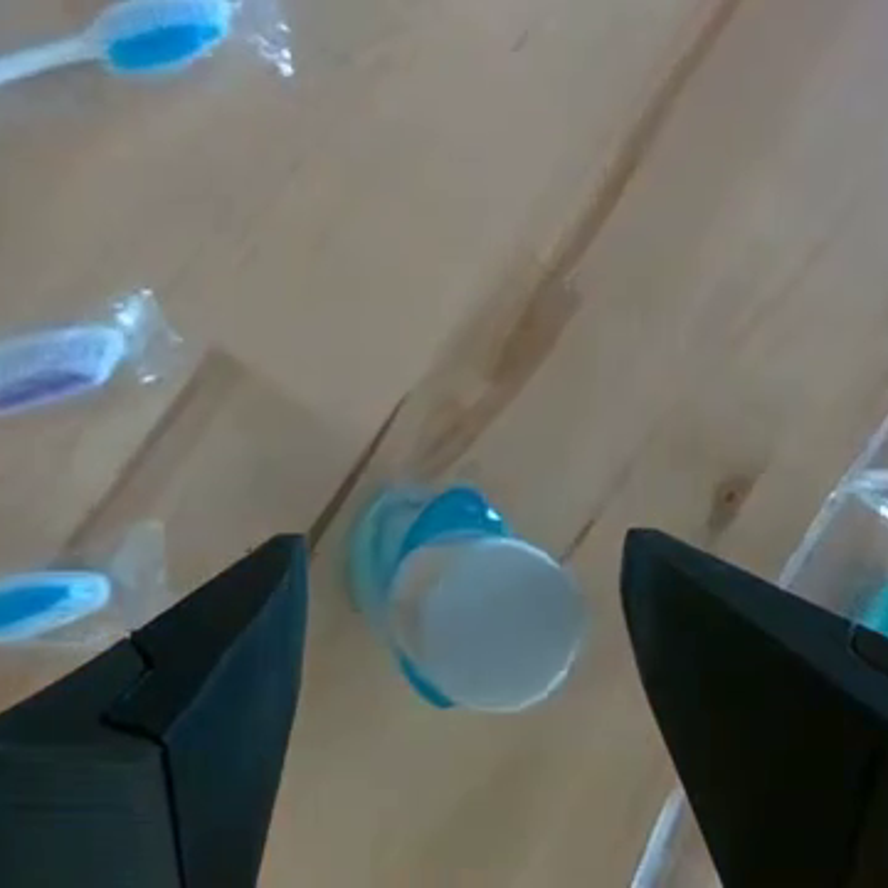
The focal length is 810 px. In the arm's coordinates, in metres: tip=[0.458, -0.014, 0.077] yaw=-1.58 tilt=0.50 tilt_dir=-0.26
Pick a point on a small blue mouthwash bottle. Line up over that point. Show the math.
Small blue mouthwash bottle: pixel (455, 605)
Where the gripper would land: (477, 571)
Error right in the image ≈ -0.003 m
Error up in the image ≈ -0.005 m
Image right, in the arm's axes = (cos(yaw), sin(yaw)) = (cos(-1.58), sin(-1.58)) = (-0.009, -1.000)
Image up, in the arm's axes = (-sin(yaw), cos(yaw)) = (1.000, -0.009)
Move = error right × image right + error up × image up = -0.003 × (-0.009, -1.000) + (-0.005) × (1.000, -0.009) = (-0.005, 0.003) m
Goal = tip + move = (0.458, -0.014) + (-0.005, 0.003) = (0.453, -0.011) m
Distance to move = √((-0.005)² + 0.003²) = 0.006 m
Lined up before moving (within 0.02 m)? 0.006 < 0.02, so yes
